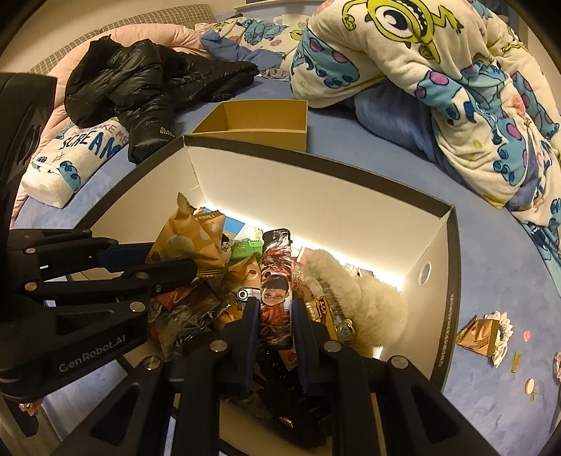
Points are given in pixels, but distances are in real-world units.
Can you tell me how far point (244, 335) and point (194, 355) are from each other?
0.075 feet

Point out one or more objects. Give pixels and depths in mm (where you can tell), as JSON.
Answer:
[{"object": "small tan open box", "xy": [257, 122], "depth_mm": 474}, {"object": "printed lighter", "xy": [275, 284], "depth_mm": 120}, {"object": "gold packet", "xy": [484, 334]}]

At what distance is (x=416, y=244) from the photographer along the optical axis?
0.608 ft

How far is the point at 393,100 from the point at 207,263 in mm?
489

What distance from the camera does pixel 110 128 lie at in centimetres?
45.1

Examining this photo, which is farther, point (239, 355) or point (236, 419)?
point (236, 419)

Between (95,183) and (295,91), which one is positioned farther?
(295,91)

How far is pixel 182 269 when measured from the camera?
0.426ft

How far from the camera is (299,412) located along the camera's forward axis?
11.6cm

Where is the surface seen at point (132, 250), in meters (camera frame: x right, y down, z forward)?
(-0.103, 0.014, 0.128)

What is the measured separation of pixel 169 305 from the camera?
0.175 m

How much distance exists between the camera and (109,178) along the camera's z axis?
407 mm

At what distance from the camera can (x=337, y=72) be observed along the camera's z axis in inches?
15.61

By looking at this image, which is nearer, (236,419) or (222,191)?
(236,419)

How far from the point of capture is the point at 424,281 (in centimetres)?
15.9

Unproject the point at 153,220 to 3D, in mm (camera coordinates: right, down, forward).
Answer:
(-160, -12, 247)

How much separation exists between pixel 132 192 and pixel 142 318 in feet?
0.624

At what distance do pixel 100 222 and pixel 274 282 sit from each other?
7.76 inches
